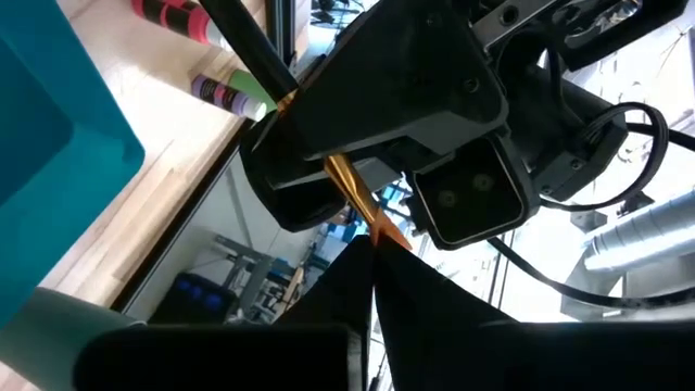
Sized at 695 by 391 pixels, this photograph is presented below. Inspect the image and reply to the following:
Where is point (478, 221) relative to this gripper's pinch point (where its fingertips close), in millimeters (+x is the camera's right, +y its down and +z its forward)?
(51, -5, 55)

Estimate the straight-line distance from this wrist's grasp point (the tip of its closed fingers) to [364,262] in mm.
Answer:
25

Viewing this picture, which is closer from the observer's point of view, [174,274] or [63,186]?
[63,186]

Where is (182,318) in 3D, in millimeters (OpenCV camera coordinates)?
(-1180, 919, 2556)

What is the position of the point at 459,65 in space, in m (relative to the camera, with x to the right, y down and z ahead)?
(0.038, -0.042, 0.115)

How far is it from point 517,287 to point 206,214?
275.4 centimetres

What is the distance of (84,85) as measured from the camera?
26.4cm

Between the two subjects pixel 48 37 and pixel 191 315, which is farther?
pixel 191 315

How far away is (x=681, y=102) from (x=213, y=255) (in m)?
4.10

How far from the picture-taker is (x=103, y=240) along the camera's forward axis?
433mm

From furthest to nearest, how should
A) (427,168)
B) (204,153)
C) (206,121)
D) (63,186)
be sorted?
(204,153) > (206,121) > (63,186) > (427,168)

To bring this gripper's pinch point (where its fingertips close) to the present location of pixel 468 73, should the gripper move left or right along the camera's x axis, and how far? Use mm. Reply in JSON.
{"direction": "right", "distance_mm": 30}

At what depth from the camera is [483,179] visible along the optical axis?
16.1 cm

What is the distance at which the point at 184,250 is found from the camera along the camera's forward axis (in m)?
2.63

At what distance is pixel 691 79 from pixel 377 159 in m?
3.94

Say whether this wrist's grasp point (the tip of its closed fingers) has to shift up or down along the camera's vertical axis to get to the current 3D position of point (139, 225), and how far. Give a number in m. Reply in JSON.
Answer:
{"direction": "down", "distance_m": 0.028}

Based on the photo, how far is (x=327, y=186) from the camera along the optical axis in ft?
0.62

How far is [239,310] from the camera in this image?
280.0 cm

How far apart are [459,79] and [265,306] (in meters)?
3.32

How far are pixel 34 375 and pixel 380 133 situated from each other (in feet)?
1.25

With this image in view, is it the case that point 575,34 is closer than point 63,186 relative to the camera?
Yes

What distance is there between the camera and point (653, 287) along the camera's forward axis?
2261 mm

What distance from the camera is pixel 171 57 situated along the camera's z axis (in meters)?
0.41

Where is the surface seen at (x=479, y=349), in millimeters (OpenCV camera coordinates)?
(16, 18, 41)

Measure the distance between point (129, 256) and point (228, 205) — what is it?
2.70 metres

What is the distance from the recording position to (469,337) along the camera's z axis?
0.146 feet

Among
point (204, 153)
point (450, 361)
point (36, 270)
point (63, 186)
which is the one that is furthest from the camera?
point (204, 153)
